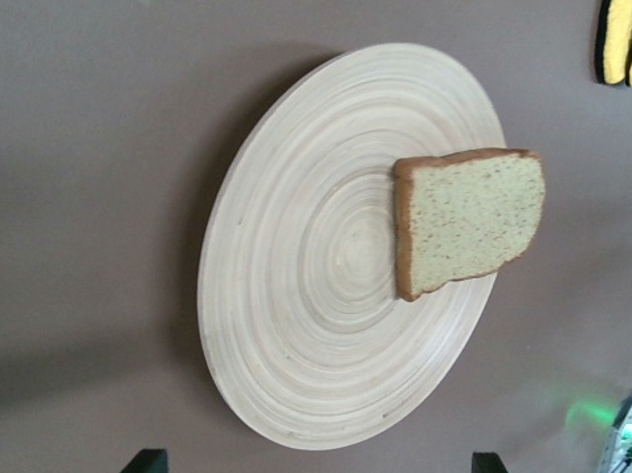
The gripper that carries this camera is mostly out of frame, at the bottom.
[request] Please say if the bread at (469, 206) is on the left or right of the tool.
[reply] right
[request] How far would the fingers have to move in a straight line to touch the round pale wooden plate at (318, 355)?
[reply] 22.1 centimetres
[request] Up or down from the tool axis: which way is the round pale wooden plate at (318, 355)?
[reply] down
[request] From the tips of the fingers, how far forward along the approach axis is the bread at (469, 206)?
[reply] 25.7 centimetres
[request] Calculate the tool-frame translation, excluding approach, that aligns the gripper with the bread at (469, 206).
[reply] right 10.3 centimetres, up 9.0 centimetres
